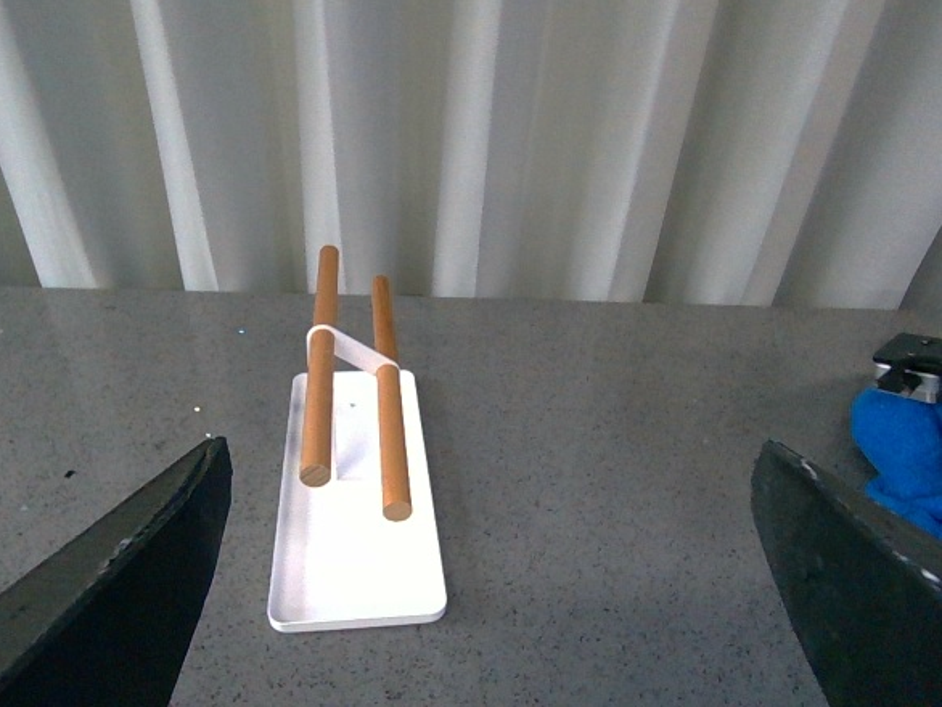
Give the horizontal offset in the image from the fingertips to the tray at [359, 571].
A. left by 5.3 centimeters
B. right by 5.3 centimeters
A.
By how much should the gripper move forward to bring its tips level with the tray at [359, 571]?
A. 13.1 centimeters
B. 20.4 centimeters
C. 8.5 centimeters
B.
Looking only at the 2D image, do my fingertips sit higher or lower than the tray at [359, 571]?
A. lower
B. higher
B.
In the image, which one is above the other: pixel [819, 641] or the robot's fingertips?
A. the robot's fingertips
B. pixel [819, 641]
A.
